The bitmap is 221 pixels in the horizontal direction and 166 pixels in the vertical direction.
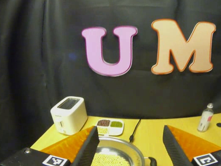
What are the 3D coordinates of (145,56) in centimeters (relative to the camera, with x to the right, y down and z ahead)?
(16.8, -14.6, 62.1)

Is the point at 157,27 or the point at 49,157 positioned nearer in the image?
the point at 49,157

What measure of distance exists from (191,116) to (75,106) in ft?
2.245

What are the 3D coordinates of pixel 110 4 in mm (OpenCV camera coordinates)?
(-11, -448, 574)

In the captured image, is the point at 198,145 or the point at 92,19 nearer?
the point at 198,145

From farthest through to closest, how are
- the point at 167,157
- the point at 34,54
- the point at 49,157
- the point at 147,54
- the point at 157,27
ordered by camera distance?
the point at 34,54, the point at 147,54, the point at 157,27, the point at 167,157, the point at 49,157

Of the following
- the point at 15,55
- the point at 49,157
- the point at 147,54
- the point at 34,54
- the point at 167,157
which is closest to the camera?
the point at 49,157

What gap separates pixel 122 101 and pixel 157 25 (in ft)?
1.647

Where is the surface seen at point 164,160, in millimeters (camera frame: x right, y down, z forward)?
(201, 371, 435)

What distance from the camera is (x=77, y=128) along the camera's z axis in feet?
2.144

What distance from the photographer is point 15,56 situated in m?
0.673

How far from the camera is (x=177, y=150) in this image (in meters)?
0.086

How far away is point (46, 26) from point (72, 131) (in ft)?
2.329

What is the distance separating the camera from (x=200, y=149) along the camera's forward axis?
0.254 feet

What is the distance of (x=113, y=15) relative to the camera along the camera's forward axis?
591 millimetres

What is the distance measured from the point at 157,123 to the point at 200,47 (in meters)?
0.522

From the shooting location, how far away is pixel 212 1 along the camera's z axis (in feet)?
1.326

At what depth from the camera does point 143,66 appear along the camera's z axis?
64.3cm

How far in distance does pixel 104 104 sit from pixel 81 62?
12.30 inches

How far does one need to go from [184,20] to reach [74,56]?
63.3 cm

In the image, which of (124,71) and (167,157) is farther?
(124,71)

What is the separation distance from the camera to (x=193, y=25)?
491mm

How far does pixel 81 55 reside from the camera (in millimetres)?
732
